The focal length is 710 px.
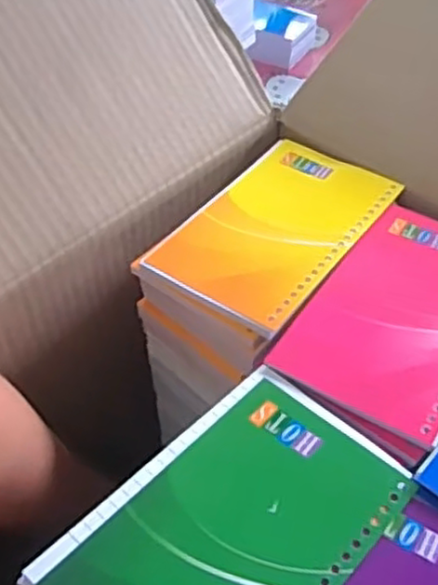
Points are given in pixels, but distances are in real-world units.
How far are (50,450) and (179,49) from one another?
0.234 meters

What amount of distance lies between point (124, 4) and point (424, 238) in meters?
0.210

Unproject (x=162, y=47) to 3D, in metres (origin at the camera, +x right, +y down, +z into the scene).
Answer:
(-0.032, -0.139, 0.406)

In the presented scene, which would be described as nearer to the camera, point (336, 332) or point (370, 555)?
point (370, 555)

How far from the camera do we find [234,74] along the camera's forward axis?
428 mm

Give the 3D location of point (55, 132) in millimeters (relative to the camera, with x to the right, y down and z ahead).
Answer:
(-84, -82, 365)

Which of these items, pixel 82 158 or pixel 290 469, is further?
pixel 82 158

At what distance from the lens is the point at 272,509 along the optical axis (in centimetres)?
27.0

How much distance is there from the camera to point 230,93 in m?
0.424

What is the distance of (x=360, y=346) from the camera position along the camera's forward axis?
326 millimetres

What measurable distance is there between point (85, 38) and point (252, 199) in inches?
4.88

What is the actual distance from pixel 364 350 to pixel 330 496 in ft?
0.253

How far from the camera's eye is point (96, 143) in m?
0.376

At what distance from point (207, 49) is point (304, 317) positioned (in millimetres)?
182

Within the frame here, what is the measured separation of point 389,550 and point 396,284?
13.8cm

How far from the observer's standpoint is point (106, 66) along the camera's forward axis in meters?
0.387

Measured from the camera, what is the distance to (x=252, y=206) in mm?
386

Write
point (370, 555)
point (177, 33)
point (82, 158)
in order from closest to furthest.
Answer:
point (370, 555)
point (82, 158)
point (177, 33)

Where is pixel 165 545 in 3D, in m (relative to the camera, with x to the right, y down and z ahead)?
(-0.020, 0.093, 0.259)

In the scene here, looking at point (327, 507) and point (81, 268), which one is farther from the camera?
point (81, 268)

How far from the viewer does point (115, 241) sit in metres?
0.383

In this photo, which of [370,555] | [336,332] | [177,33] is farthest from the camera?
[177,33]

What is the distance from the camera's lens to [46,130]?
363 mm
